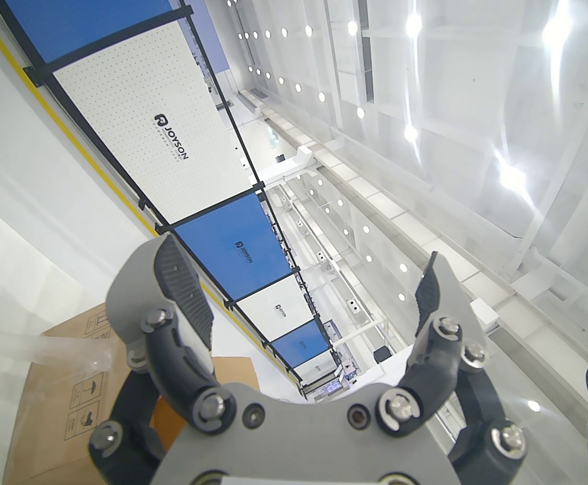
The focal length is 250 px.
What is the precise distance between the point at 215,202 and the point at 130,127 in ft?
3.168

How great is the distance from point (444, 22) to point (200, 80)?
4.603 meters

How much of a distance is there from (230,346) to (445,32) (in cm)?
610.3

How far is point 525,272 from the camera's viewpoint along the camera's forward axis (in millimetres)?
4609

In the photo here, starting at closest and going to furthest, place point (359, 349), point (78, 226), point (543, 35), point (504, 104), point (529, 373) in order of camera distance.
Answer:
point (78, 226), point (543, 35), point (504, 104), point (529, 373), point (359, 349)

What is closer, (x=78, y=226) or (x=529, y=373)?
(x=78, y=226)

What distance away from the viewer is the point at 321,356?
586.2 centimetres

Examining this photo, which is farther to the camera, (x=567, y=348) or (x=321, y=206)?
(x=321, y=206)

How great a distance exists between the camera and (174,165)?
7.385 ft

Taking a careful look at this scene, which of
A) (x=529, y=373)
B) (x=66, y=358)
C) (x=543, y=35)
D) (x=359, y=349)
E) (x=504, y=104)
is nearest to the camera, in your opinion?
(x=66, y=358)

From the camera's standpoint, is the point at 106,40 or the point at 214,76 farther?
the point at 214,76

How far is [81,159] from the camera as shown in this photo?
180.7cm

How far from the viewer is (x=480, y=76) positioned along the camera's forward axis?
12.576 ft

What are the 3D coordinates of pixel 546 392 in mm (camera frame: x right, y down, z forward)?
(4995, 3006, 4285)

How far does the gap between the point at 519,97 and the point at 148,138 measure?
511.1cm

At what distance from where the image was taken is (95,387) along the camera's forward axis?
30.5cm

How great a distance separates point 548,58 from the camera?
9.373 feet

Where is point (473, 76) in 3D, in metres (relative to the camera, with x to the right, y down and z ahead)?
(3.094, -2.874, 3.948)

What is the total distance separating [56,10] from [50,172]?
998mm

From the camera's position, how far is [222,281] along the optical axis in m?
3.460

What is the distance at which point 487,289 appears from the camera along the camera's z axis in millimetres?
5054

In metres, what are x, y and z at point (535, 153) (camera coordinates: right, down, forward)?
(3.920, -1.458, 3.634)

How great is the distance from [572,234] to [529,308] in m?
1.876
